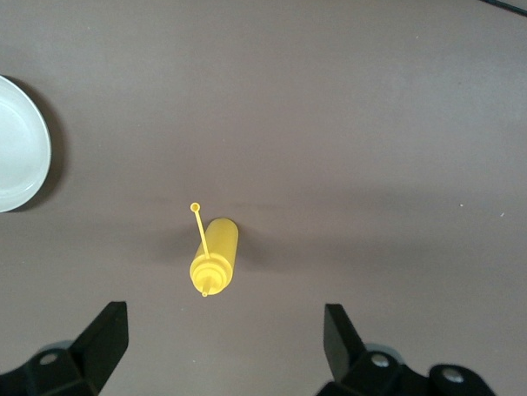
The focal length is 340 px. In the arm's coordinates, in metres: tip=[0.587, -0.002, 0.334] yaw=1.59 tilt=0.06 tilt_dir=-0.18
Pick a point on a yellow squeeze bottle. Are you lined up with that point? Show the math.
Yellow squeeze bottle: at (212, 265)
Where the gripper would land: (243, 189)
Error right in the image ≈ -0.031 m
Error up in the image ≈ -0.057 m
Image right, in the arm's axes = (cos(yaw), sin(yaw)) = (cos(1.59), sin(1.59)) = (-0.019, 1.000)
Image up, in the arm's axes = (-sin(yaw), cos(yaw)) = (-1.000, -0.019)
Move = error right × image right + error up × image up = -0.031 × (-0.019, 1.000) + (-0.057) × (-1.000, -0.019) = (0.058, -0.030) m
New position = tip + move = (0.587, -0.002) + (0.058, -0.030) = (0.645, -0.032) m
Length of the move = √(0.058² + (-0.030)²) = 0.065 m
Lined up (within 0.02 m)? 0.065 ≥ 0.02, so no
